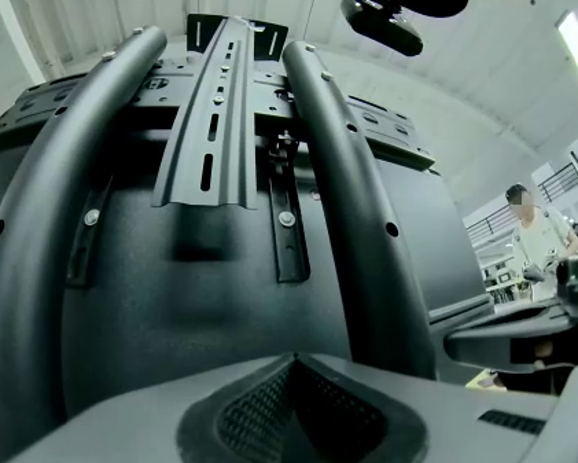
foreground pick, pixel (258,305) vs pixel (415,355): pixel (415,355)
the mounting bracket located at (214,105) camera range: 19.5 cm
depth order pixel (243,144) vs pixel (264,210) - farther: pixel (264,210)
